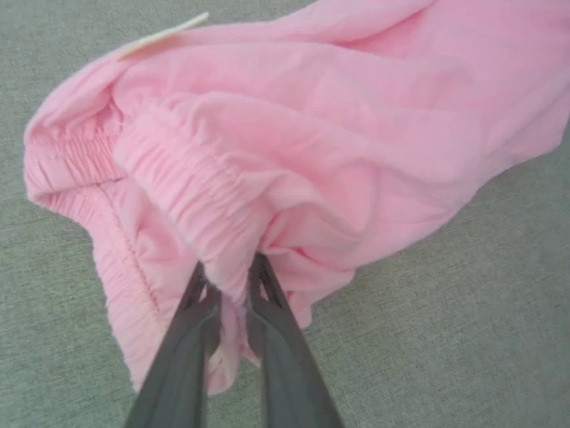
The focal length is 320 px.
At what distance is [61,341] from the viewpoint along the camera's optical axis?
11.6 centimetres

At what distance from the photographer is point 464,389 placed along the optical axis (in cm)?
16.7

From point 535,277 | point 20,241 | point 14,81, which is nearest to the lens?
point 20,241

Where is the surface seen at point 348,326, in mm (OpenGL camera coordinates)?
(31, -55, -157)

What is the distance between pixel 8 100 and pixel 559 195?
13.53 inches

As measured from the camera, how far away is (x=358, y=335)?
15.8cm

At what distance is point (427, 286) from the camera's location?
17.8 centimetres

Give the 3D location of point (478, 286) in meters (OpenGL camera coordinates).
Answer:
(0.109, -0.041, -0.189)

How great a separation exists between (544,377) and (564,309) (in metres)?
0.046

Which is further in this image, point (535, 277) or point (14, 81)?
point (535, 277)

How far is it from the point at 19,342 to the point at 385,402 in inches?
6.47

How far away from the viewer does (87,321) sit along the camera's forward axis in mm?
122

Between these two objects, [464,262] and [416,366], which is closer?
[416,366]

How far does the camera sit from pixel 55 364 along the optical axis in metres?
0.113

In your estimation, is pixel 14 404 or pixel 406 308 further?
pixel 406 308

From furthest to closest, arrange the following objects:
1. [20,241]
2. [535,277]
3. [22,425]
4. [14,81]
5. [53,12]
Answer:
[535,277] > [53,12] > [14,81] > [20,241] > [22,425]

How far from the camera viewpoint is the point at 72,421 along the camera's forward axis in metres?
0.109

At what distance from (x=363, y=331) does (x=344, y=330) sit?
0.42 inches

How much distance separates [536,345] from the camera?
0.624ft

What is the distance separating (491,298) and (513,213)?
0.060m

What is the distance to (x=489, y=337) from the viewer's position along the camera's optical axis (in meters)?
0.181

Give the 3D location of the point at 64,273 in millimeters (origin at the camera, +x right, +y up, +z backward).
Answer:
(-94, -25, -125)

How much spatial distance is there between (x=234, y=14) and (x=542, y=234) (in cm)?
24.5
